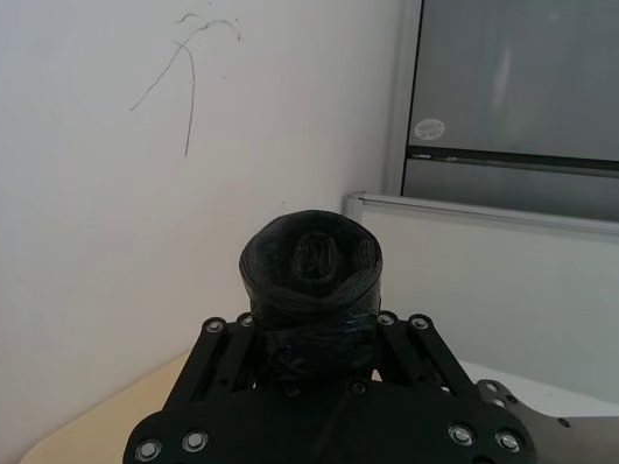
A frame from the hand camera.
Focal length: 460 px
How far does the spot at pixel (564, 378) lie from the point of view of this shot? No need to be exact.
82 cm
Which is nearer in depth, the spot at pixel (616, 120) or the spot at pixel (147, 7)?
the spot at pixel (147, 7)
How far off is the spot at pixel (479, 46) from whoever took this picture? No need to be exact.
106 cm
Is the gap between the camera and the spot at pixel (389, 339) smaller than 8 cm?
no
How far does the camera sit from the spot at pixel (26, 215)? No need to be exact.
33 cm
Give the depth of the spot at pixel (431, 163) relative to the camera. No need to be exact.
116 cm
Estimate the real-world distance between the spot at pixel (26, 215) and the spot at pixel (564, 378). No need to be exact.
87 cm
